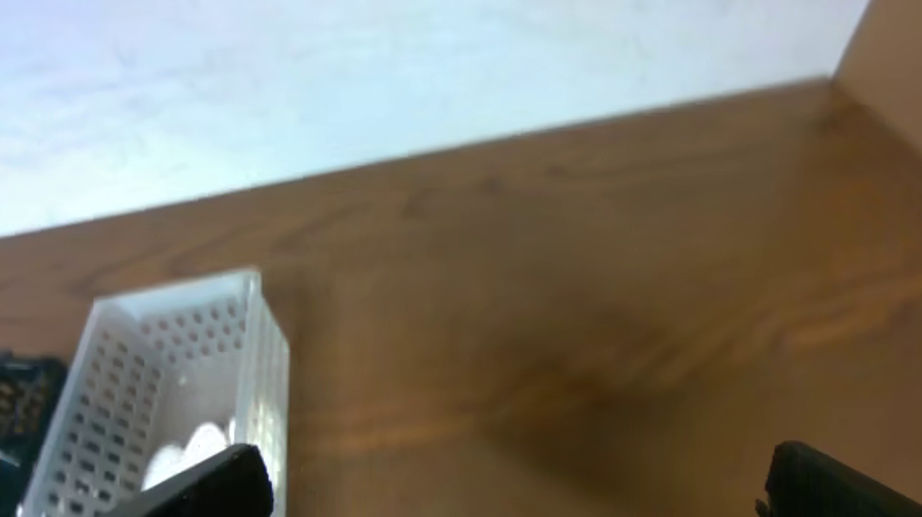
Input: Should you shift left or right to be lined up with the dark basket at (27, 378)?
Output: Left
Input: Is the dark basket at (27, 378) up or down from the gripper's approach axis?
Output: Down
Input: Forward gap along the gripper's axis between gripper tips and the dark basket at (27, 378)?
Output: Roughly 23.4 cm
